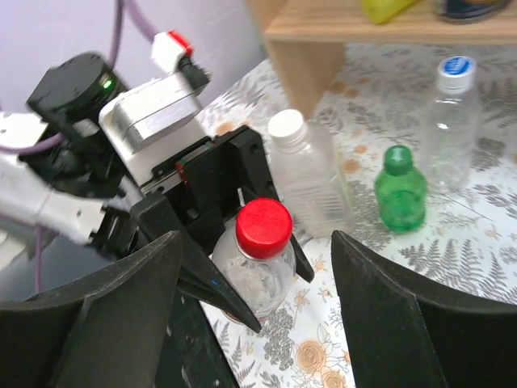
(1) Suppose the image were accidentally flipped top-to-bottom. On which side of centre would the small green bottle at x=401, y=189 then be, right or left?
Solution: right
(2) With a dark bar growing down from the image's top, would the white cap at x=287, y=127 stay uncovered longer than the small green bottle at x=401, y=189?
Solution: no
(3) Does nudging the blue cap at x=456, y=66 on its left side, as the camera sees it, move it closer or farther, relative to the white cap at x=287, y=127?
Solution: farther
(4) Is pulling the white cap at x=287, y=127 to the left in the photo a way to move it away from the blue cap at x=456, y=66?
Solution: yes
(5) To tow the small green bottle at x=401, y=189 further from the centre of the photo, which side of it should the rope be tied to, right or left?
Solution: right
